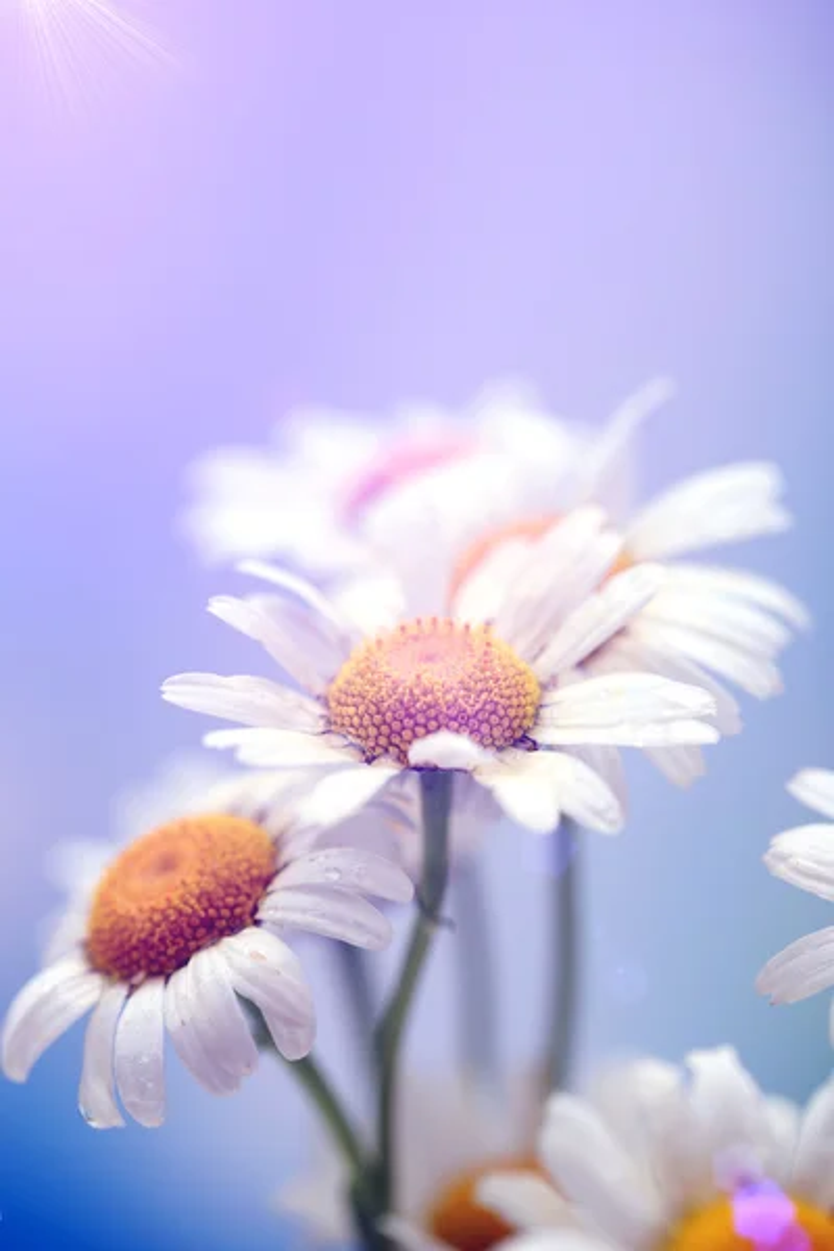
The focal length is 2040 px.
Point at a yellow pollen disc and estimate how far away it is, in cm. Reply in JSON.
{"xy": [432, 689], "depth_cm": 16.5}
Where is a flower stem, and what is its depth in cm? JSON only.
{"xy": [415, 958], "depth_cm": 16.9}
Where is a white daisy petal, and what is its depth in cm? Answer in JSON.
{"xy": [626, 712], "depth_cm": 15.9}
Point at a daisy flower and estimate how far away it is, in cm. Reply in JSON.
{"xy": [455, 684], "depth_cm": 16.6}
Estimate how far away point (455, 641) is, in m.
0.175
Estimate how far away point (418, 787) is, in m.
0.164
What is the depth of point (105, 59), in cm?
18.5
